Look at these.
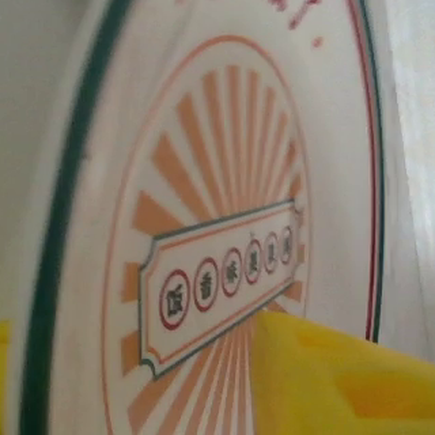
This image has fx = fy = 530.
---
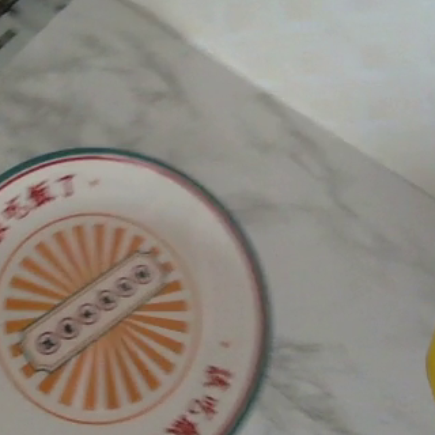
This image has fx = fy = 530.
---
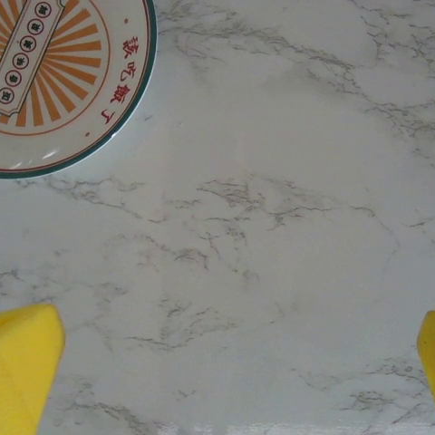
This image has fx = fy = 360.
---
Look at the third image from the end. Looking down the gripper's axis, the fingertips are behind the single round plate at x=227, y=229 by 42 mm.
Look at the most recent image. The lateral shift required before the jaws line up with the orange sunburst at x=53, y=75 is 143 mm left.
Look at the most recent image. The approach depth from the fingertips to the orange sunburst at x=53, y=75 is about 211 mm.
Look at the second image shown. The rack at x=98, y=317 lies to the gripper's left.
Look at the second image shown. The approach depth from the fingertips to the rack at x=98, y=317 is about 165 mm.
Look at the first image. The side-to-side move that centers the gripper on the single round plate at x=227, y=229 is 16 mm right.
